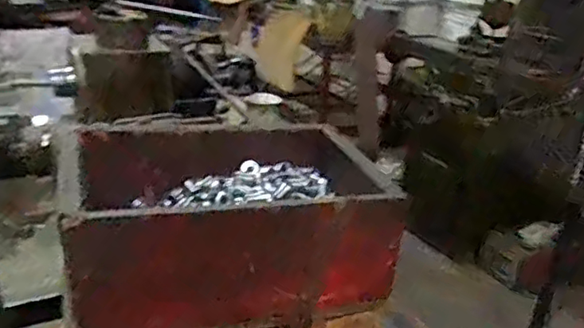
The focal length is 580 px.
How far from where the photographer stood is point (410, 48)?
274.0 cm

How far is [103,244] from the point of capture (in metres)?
0.562

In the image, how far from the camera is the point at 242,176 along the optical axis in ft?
2.444

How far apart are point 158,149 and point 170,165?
26 millimetres

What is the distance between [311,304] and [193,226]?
0.166 meters

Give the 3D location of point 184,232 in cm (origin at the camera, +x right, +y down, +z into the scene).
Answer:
(-10.3, 6.8, 57.8)

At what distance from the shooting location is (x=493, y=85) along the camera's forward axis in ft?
7.720

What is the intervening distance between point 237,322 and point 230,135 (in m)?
0.282

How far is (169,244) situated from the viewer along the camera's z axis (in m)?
0.579

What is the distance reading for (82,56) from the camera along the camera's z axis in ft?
4.127

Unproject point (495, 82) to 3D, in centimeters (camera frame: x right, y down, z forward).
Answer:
(83.9, -33.3, 234.7)

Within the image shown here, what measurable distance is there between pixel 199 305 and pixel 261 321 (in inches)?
2.84

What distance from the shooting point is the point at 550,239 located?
2.614 m

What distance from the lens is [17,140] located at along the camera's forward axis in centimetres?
118.8

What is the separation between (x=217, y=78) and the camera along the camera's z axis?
4.980ft

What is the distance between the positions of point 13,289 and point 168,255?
69.4 centimetres

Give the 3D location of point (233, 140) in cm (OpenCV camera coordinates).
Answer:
(-7.8, -2.9, 81.9)

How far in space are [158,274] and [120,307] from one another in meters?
0.050
